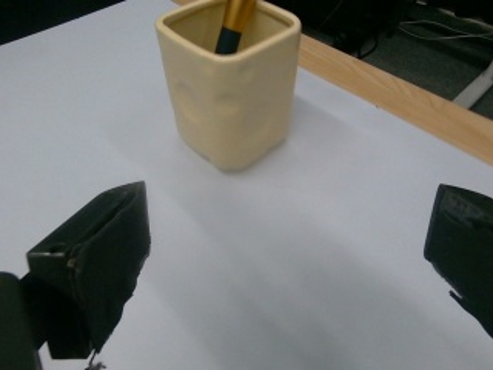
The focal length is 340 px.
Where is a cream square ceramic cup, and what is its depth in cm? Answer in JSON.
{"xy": [230, 90], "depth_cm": 21.9}
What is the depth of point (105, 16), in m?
0.468
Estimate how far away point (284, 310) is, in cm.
21.8
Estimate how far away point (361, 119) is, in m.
0.337
